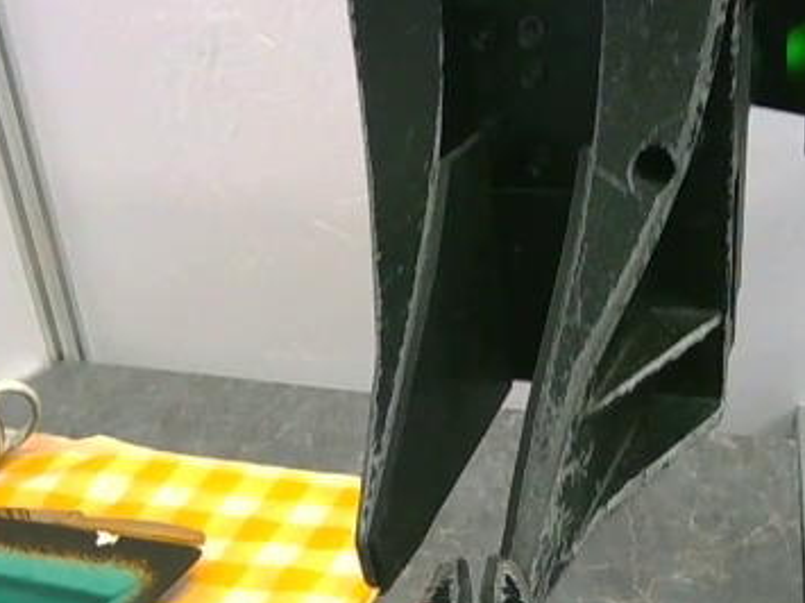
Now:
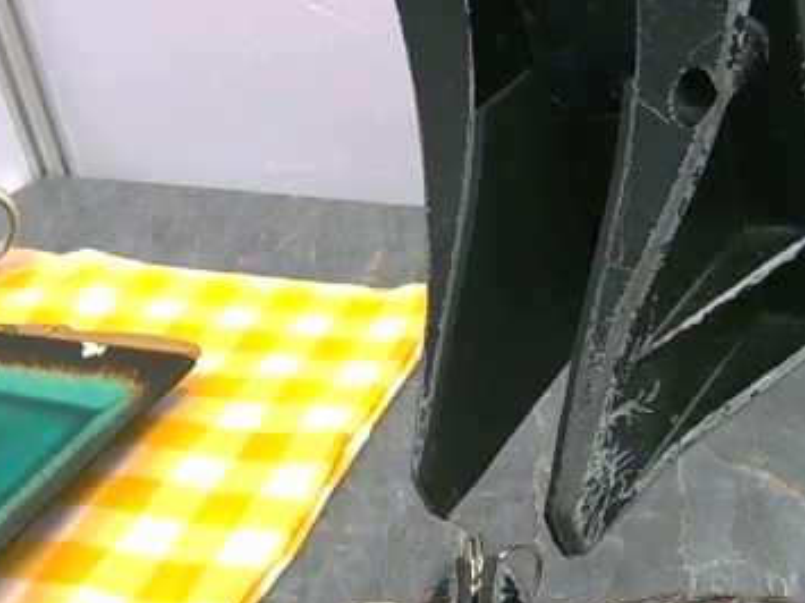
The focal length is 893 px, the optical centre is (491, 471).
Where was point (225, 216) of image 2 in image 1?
[229, 404]
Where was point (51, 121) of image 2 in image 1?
[70, 311]
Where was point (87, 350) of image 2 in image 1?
[101, 539]
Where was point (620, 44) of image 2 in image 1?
moved
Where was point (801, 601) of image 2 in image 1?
out of view
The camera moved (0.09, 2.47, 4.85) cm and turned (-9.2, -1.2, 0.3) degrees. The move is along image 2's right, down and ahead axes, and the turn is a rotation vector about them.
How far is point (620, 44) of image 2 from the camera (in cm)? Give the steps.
Same point in image 1: it moved, so can't triangulate
Depth by eye ~ 17.7 cm
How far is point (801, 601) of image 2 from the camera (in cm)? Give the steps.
Same point in image 1: out of view, so can't triangulate
Depth by eye ~ 38.6 cm
